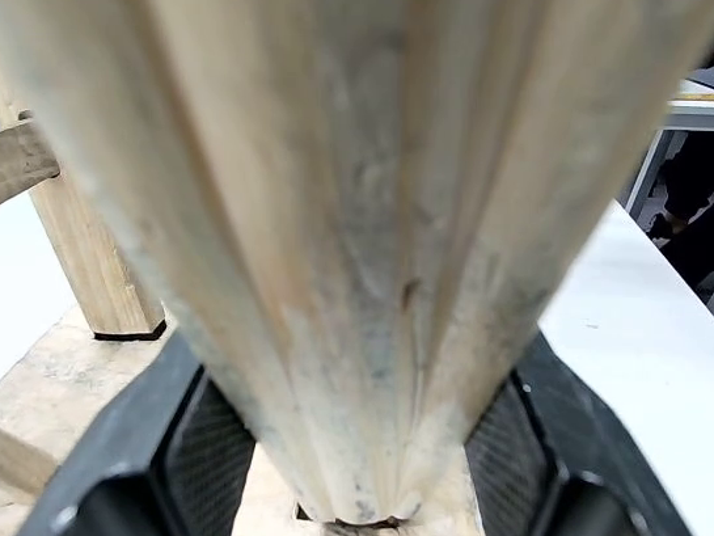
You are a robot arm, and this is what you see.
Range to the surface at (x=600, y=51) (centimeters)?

Its depth is about 3.4cm.

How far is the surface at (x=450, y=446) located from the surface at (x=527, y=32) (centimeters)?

6.8cm or so.

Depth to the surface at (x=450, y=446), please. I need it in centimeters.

About 7.5cm.

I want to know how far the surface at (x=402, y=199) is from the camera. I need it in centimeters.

It's 4.2cm away.

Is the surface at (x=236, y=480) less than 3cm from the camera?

no

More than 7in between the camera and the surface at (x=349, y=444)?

no

